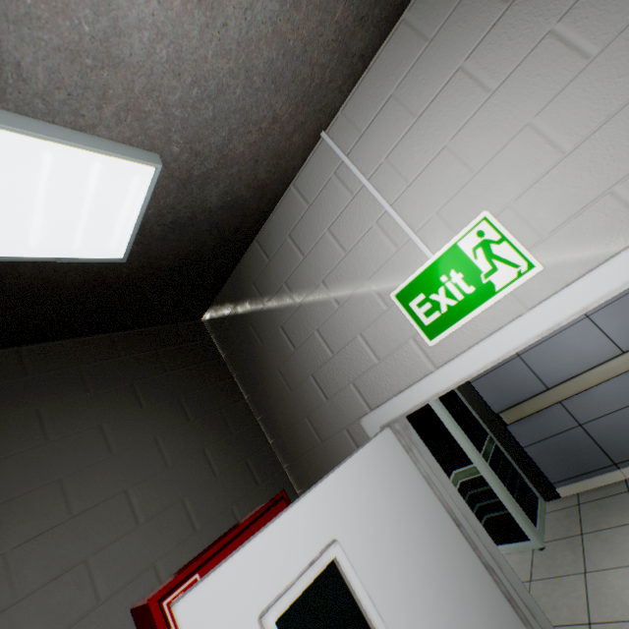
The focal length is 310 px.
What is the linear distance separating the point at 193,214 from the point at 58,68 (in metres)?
0.68

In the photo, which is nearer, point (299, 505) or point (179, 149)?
point (299, 505)

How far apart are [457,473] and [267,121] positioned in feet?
13.5

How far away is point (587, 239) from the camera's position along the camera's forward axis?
0.99 meters

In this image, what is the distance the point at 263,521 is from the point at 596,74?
2.03 m

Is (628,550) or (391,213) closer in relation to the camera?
(391,213)

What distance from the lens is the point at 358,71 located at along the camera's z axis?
1334 millimetres

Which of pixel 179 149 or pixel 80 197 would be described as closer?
pixel 80 197

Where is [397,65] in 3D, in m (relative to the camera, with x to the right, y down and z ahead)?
(0.34, -1.01, 1.27)

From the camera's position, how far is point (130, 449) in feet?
5.05

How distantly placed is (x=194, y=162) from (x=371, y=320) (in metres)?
1.01

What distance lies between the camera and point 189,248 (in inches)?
64.4

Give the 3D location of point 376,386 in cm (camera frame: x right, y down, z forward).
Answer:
(30, 35, 150)

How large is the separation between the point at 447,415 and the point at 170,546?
3290 mm

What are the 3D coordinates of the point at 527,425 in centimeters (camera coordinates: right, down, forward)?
(268, 139, 397)

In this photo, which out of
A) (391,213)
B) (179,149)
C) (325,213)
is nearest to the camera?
(179,149)

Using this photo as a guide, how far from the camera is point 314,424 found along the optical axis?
1.77m

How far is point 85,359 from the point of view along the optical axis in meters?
1.67

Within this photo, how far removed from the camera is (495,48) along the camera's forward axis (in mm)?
1070

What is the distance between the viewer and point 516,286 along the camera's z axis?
1089mm

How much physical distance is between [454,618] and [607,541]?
3011 mm

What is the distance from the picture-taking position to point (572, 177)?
0.99m

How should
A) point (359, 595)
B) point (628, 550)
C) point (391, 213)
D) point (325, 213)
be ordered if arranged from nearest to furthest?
point (359, 595), point (391, 213), point (325, 213), point (628, 550)
